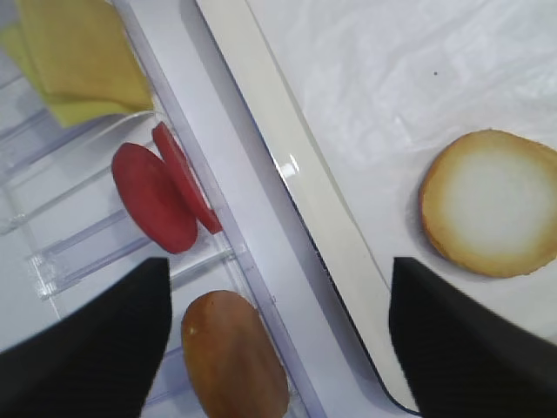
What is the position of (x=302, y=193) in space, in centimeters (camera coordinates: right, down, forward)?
(1.7, 0.4, 32.1)

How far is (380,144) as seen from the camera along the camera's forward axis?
30.8 centimetres

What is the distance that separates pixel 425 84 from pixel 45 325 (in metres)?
0.369

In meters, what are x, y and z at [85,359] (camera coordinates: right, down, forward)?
(-0.032, 0.028, 0.072)

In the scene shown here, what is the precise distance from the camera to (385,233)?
0.311 meters

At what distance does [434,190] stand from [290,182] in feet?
0.337

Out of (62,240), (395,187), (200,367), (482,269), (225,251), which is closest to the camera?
(200,367)

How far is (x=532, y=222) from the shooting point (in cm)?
27.6

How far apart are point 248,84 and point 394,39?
4.33 inches

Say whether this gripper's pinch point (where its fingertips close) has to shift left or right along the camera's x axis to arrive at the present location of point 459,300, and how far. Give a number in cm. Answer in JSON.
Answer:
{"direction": "right", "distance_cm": 3.7}

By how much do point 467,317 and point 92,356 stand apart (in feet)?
0.230

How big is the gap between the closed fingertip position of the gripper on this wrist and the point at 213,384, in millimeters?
147

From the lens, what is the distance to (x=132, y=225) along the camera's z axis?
1.166ft

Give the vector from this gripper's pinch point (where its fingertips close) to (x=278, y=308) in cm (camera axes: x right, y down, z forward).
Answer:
(-0.2, 6.5, 21.1)

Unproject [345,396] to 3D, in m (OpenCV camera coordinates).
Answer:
(0.049, 0.156, 0.324)

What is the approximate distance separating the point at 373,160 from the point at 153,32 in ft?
0.662

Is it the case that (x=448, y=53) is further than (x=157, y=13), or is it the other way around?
(x=157, y=13)

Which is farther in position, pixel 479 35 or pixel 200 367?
pixel 479 35

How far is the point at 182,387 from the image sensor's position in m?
0.350

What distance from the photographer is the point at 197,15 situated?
13.22 inches

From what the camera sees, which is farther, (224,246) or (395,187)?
(224,246)

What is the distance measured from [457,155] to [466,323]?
0.222 m

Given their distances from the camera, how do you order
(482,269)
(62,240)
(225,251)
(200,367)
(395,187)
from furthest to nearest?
(62,240) → (225,251) → (395,187) → (482,269) → (200,367)

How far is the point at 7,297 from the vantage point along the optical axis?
15.07 inches

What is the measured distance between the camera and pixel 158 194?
0.299m

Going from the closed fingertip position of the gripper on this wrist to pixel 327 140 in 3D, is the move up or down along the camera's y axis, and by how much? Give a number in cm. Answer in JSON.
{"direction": "up", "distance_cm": 6.4}

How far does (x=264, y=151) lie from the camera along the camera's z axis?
0.330 metres
